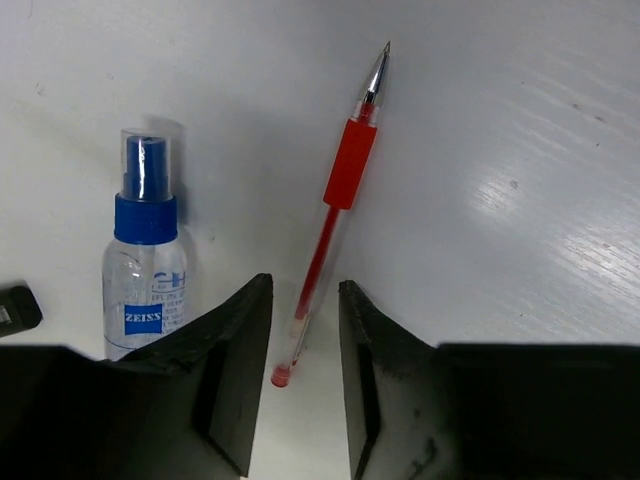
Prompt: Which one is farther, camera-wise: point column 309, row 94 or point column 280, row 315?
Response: point column 280, row 315

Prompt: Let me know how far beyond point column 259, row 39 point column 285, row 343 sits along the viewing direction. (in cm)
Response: 3.1 centimetres

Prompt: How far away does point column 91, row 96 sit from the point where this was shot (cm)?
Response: 16.3 centimetres

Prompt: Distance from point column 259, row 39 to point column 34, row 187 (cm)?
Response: 13.3 centimetres

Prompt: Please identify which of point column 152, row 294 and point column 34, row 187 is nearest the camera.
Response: point column 152, row 294

